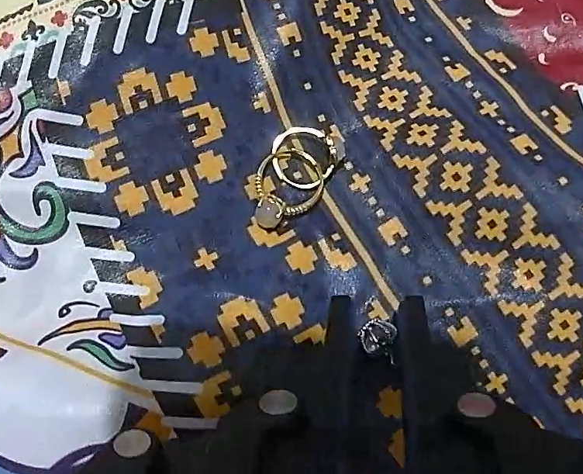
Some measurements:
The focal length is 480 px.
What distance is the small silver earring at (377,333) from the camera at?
About 0.125 m
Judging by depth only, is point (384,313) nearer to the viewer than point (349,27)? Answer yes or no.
Yes
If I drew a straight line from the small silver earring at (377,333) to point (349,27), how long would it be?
About 0.102 m
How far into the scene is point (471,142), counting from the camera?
About 0.136 m
